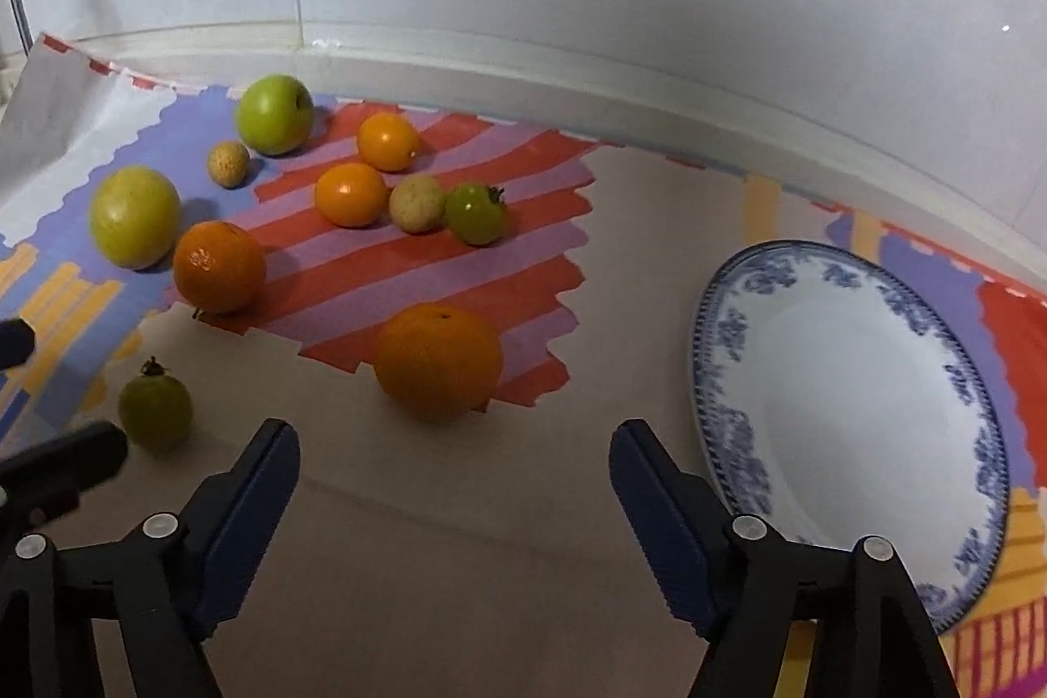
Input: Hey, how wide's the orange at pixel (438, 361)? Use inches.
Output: Around 1.6 inches across.
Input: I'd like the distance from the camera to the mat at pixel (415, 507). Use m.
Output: Approximately 0.146 metres.
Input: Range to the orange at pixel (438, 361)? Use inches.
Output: Maybe 5.9 inches.
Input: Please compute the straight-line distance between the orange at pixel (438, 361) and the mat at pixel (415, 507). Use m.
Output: Straight line: 0.048 metres.
